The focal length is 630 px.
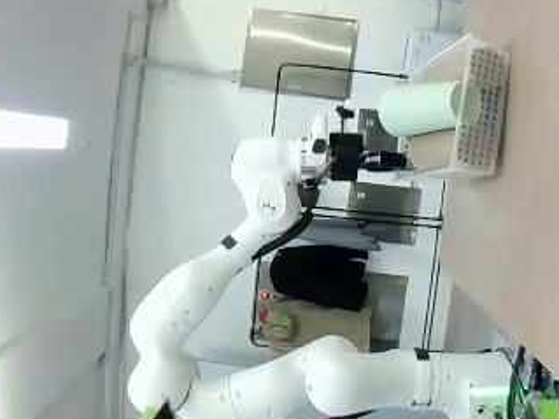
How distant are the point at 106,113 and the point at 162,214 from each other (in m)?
0.87

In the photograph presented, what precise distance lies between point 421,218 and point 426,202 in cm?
11.6

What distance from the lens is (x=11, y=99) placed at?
2.70 metres

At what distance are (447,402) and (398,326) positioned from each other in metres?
3.34

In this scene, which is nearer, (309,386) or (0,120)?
(309,386)

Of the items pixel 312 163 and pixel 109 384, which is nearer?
pixel 312 163

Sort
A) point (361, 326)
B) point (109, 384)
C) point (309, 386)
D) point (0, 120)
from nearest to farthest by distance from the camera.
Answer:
point (309, 386)
point (0, 120)
point (361, 326)
point (109, 384)

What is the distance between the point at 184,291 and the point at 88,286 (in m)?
3.08

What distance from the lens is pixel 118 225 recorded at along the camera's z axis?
4303 mm

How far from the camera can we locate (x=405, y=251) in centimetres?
432.3

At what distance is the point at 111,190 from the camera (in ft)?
13.79

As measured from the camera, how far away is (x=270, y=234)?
114.7cm

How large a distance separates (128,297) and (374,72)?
2335mm

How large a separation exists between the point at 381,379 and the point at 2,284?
7.490ft

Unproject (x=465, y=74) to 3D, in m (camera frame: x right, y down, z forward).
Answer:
(0.253, -0.188, 0.842)

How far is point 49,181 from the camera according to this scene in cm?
323.8

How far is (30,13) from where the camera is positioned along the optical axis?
270.6cm

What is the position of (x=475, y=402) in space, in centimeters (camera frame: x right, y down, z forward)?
(34.2, 34.1, 105.4)

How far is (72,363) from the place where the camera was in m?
3.77

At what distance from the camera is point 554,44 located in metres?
0.71

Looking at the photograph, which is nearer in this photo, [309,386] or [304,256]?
[309,386]

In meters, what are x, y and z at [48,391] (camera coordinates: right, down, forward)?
(-1.331, 1.016, 3.375)

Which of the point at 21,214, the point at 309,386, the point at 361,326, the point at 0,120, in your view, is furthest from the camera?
the point at 361,326
